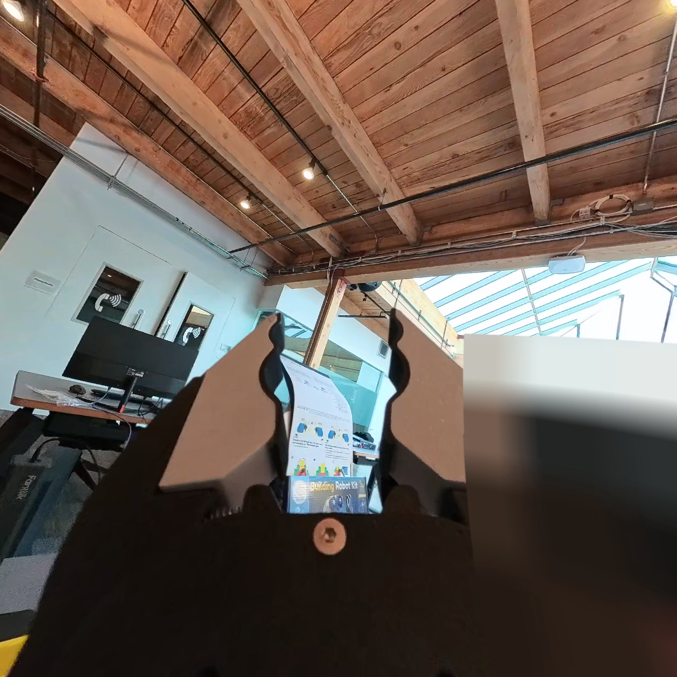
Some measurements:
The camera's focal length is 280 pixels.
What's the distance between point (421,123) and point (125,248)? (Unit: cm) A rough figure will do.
389
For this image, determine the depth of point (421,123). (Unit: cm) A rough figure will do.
229
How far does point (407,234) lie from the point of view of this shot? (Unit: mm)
3233
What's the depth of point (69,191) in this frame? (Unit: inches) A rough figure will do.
133
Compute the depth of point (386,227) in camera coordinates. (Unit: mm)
3653
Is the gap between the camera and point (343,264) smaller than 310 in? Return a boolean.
true
